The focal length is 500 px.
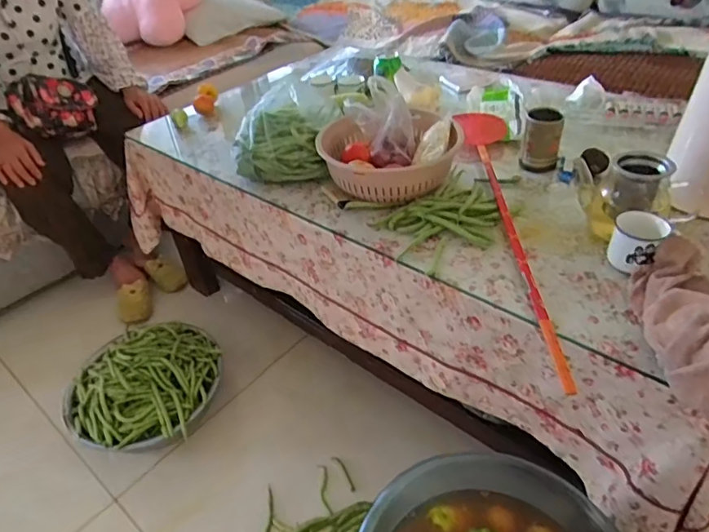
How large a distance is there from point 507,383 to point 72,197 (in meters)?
1.159

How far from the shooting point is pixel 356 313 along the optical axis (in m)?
0.904

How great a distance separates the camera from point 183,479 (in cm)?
102.0

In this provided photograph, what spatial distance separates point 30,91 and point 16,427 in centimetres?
76.7

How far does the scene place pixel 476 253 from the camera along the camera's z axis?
2.491 ft

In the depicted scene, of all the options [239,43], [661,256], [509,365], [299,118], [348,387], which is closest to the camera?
[661,256]

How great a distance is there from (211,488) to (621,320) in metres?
0.807

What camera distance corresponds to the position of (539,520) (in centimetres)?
61.7

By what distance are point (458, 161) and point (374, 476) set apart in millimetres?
624

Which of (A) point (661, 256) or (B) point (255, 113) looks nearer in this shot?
(A) point (661, 256)

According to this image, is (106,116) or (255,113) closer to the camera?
(255,113)

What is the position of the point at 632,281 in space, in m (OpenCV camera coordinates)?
(0.367, 0.020, 0.670)

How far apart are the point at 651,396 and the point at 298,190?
2.074 feet

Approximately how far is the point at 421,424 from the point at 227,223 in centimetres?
57.1

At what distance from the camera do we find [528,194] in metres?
0.831

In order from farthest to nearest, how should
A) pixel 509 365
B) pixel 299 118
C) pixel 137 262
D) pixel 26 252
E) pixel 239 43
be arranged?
pixel 239 43
pixel 137 262
pixel 26 252
pixel 299 118
pixel 509 365

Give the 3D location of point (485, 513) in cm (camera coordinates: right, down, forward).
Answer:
(16.4, 30.9, 63.2)

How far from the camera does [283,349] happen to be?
1229 mm

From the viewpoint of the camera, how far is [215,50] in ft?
5.271

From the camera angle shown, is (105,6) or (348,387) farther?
(105,6)

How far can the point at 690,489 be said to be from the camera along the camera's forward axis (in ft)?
1.932

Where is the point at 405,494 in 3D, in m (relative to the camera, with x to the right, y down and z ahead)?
(0.063, 0.282, 0.622)

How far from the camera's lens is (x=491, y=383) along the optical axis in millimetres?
769
